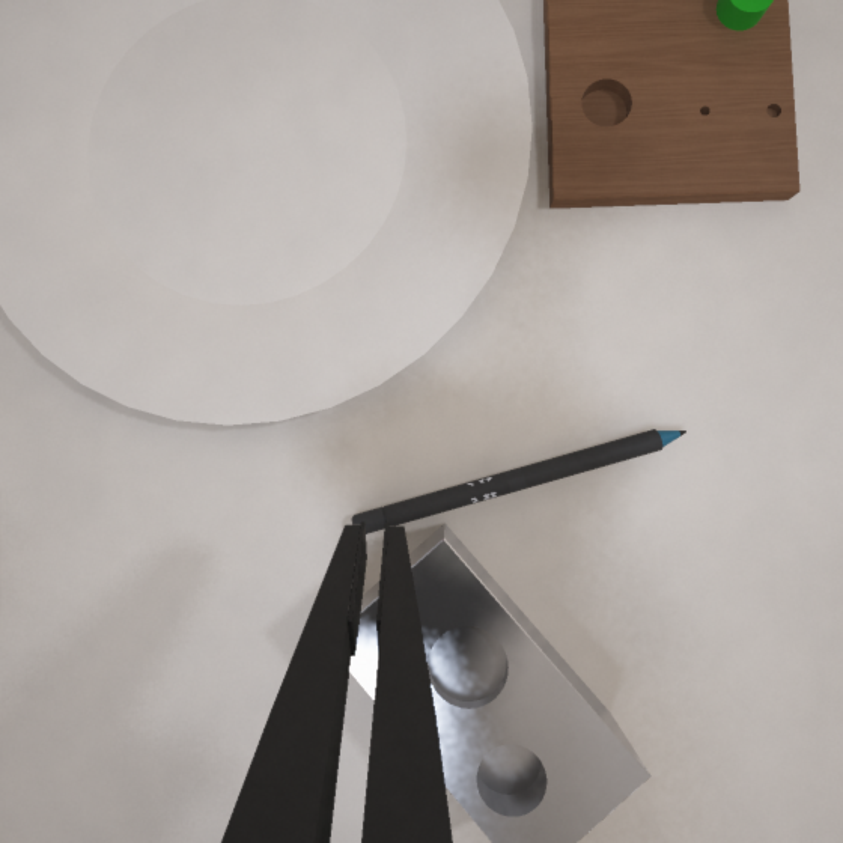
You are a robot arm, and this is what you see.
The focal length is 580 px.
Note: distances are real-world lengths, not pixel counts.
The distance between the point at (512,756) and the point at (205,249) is 235 millimeters.
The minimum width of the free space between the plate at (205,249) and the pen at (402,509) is 45 millimeters.
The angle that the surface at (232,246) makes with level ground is 0 deg.
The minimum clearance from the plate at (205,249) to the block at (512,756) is 62 millimeters.
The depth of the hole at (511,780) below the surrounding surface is 13 millimeters.
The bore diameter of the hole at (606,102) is 21 millimeters.
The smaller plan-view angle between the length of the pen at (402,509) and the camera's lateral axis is 16 deg.
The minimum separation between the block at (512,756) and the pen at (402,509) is 5 millimeters.
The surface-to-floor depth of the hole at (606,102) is 7 millimeters.
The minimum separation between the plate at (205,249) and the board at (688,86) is 11 millimeters.
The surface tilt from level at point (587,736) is 0 deg.
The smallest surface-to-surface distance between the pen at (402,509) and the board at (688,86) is 96 millimeters.
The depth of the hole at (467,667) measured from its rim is 6 millimeters.
